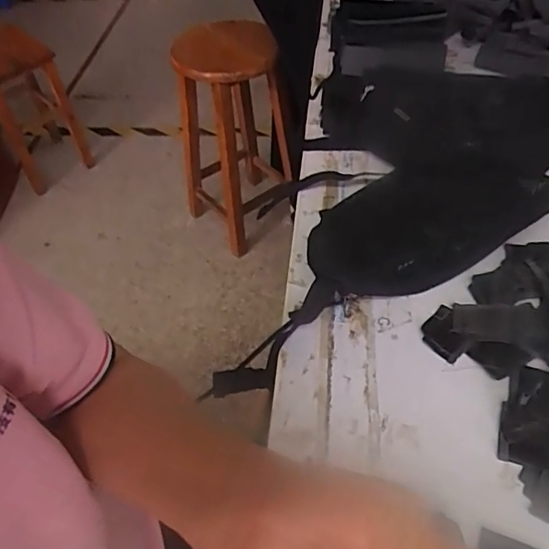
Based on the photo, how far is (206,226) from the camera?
1.889 m

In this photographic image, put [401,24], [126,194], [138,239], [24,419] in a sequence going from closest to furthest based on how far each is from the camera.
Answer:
[24,419] → [401,24] → [138,239] → [126,194]

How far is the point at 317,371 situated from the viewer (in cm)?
50.9

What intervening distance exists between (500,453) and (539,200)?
0.982ft

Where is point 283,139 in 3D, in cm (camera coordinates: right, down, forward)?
(2.6, -41.0, 157.2)

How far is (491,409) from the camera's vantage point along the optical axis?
46.3cm

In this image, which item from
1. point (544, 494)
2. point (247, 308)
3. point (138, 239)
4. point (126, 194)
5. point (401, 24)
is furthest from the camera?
point (126, 194)

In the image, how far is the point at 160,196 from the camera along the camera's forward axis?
80.85 inches

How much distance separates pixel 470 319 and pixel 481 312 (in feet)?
0.049

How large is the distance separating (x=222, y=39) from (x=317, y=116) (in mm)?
798

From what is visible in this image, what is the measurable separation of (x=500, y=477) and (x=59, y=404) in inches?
13.86

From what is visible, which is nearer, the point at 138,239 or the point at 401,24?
the point at 401,24

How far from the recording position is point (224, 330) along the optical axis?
59.17 inches

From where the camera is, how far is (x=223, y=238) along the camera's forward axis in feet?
6.116

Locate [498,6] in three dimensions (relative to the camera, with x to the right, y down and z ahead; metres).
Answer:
(0.384, -0.459, 0.884)

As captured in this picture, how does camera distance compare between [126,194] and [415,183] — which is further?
[126,194]

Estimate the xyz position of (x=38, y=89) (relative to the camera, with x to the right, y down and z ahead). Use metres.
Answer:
(-0.990, -0.777, 2.166)

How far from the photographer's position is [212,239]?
1853mm

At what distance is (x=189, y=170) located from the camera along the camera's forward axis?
1.770 meters

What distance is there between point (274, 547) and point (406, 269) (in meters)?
0.410

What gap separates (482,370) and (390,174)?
285 millimetres

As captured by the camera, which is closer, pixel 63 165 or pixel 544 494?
pixel 544 494

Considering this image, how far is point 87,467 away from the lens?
0.290 meters
